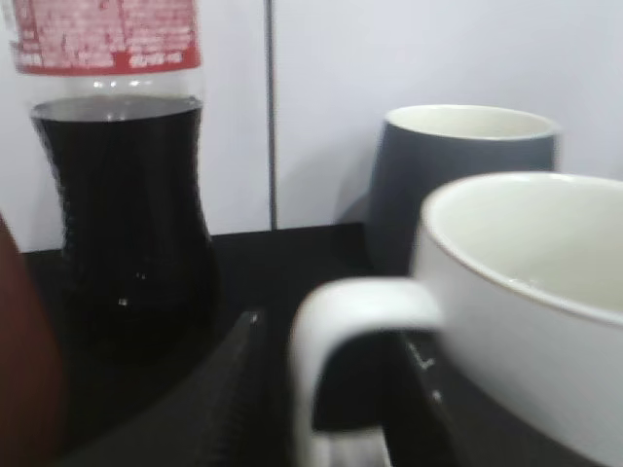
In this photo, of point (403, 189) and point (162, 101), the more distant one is point (403, 189).
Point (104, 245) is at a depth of 162 mm.
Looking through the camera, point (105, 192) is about 154 mm away.
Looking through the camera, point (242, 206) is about 271 mm away.
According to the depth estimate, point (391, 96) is 269 mm from the camera.
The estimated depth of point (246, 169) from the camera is 265 mm.
